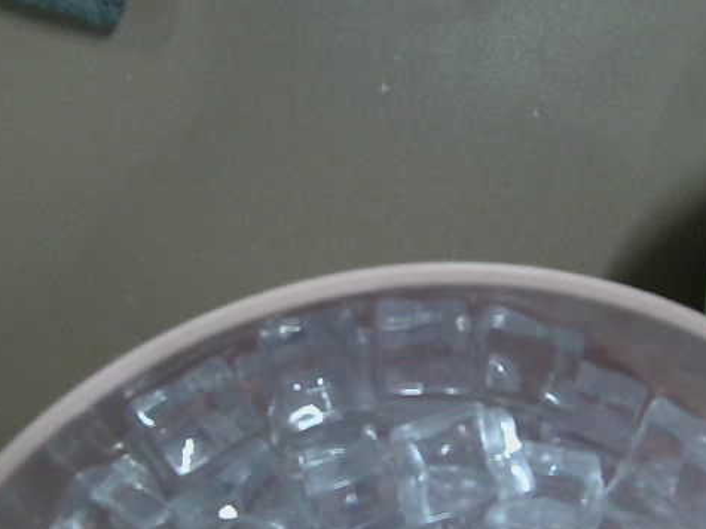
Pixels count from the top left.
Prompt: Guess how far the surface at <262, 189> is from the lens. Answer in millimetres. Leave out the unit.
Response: 204

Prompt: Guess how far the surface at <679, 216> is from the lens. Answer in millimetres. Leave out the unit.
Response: 208

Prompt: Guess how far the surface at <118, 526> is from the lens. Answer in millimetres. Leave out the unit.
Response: 145

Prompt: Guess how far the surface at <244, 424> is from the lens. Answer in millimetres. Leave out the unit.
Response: 145

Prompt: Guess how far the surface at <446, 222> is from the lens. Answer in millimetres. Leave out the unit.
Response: 206

